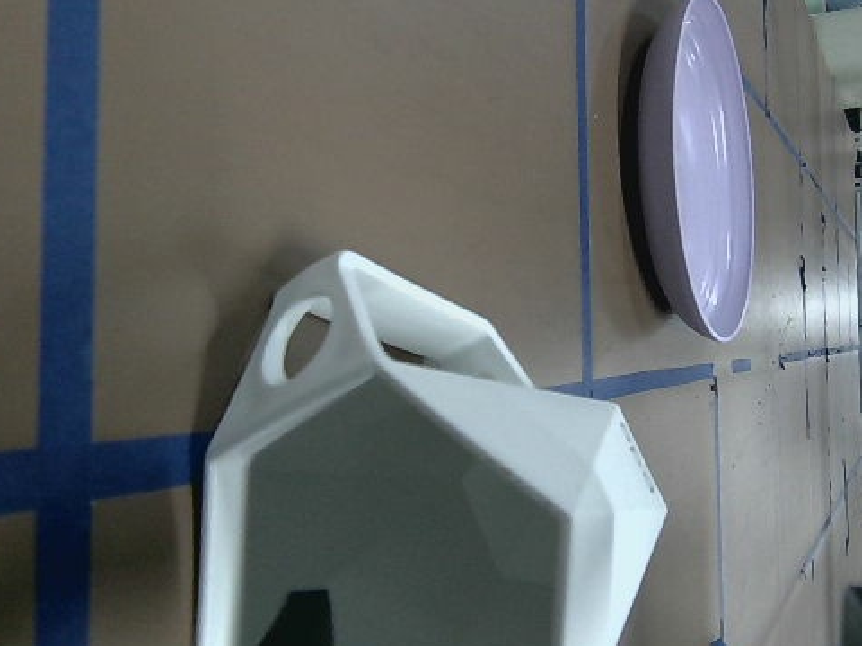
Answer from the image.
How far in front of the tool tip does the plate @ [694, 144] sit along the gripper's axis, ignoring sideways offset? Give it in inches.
14.5 in.
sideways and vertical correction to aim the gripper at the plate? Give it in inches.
Right by 3.6 in, then up by 4.6 in.
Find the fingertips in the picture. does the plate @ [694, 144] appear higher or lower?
Higher.
